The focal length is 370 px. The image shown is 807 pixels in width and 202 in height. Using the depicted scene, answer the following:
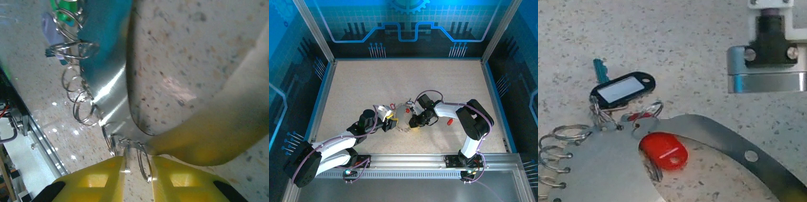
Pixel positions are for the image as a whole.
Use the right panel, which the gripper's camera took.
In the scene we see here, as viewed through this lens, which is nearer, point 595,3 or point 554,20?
point 554,20

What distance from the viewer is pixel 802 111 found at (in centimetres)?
27.4

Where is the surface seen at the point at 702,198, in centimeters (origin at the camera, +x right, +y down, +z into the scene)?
(1.8, 5.8, 21.6)

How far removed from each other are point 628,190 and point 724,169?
0.061 metres

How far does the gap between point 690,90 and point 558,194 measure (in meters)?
0.118

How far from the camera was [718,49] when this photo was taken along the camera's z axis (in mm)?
315

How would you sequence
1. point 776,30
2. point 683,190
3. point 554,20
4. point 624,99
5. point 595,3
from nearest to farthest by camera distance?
point 776,30
point 683,190
point 624,99
point 554,20
point 595,3

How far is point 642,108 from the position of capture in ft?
0.865

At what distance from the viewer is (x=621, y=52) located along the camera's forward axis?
11.82 inches

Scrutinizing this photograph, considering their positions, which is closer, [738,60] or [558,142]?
[738,60]

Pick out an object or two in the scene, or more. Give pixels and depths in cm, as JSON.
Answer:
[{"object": "black tag", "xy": [623, 90], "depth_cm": 26.9}]

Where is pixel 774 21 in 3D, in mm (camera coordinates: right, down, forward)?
(44, -34, 158)

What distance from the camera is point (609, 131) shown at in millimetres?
246

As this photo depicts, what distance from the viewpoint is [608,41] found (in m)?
0.309

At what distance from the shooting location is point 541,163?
0.716 ft

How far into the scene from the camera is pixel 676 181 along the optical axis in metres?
0.223

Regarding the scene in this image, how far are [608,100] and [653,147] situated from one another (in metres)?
0.051

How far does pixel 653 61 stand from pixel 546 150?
0.350 ft
